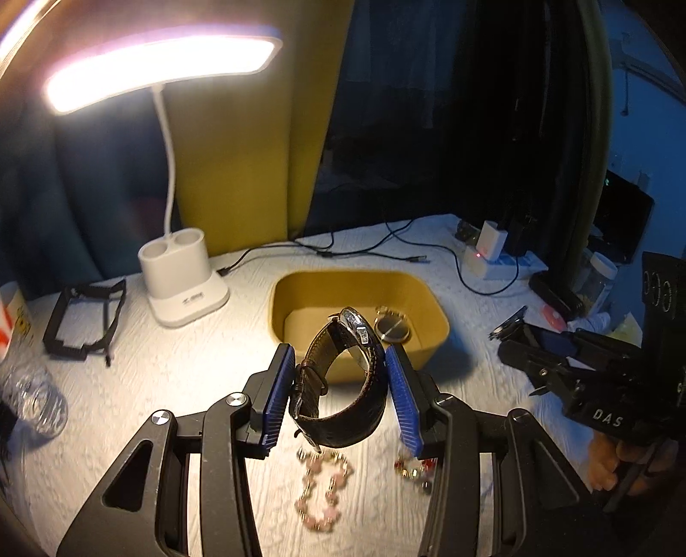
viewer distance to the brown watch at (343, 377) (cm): 22
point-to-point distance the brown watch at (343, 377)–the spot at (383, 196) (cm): 43
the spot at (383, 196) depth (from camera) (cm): 55
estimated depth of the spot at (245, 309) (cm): 30
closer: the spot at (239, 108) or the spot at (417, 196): spot at (239, 108)
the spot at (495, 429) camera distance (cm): 6
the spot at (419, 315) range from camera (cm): 29
